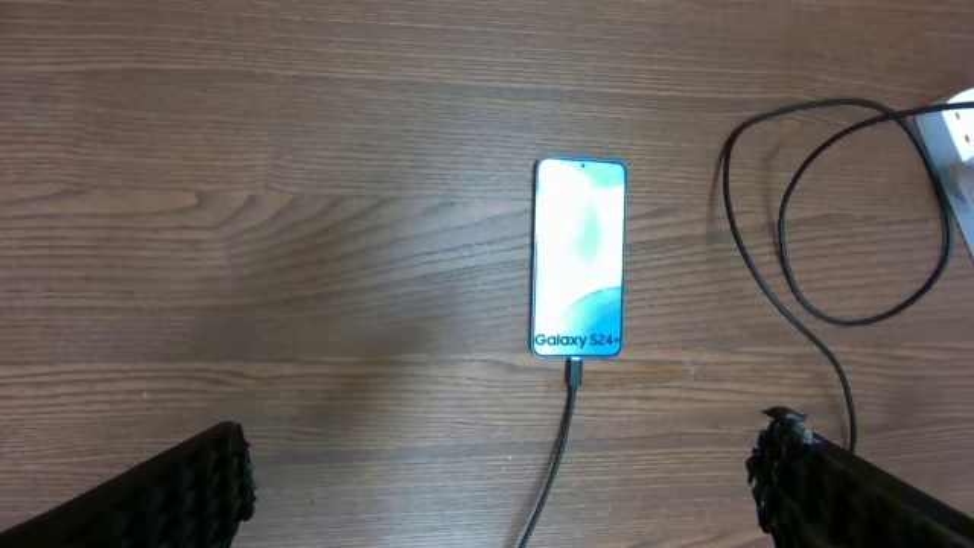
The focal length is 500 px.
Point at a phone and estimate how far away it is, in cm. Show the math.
Location: (580, 184)
Endpoints: (575, 355), (581, 159)
Apparent size = √((581 - 575)² + (355 - 159)²) = 196 px
Real size ≈ 15.6 cm
Depth = focal length · real size / apparent size = 500 · 15.6 / 196 = 39.8 cm
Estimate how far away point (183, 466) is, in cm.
7.1
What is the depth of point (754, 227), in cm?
43.1
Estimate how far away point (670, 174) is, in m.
0.416
